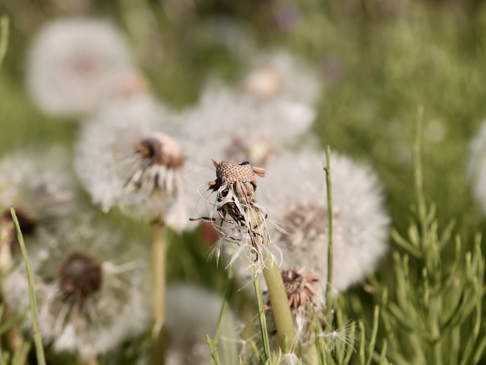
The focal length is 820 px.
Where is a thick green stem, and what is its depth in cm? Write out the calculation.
Pixel: (280, 307)
Opposite edges: (271, 262), (288, 351)
Size in the image = sqrt((288 - 271)^2 + (351 - 262)^2) = 91 px
Real size: about 2.2 cm
Depth = focal length * real size / size in the image = 820 * 2.2 / 91 = 19.8 cm
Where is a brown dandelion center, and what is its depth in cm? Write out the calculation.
Pixel: (160, 150)
Opposite edges: (136, 140), (185, 159)
Size in the image = sqrt((185 - 136)^2 + (159 - 140)^2) = 53 px
Real size: about 1.6 cm
Depth = focal length * real size / size in the image = 820 * 1.6 / 53 = 24.8 cm
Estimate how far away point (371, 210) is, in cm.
24.7
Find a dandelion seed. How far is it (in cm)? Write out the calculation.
Pixel: (85, 290)
Opposite edges: (6, 300), (147, 282)
Size in the image = sqrt((147 - 6)^2 + (300 - 282)^2) = 142 px
Real size: about 4.6 cm
Depth = focal length * real size / size in the image = 820 * 4.6 / 142 = 26.6 cm
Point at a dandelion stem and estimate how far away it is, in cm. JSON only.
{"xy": [158, 313], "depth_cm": 24.8}
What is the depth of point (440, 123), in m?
0.368
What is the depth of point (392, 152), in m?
0.376
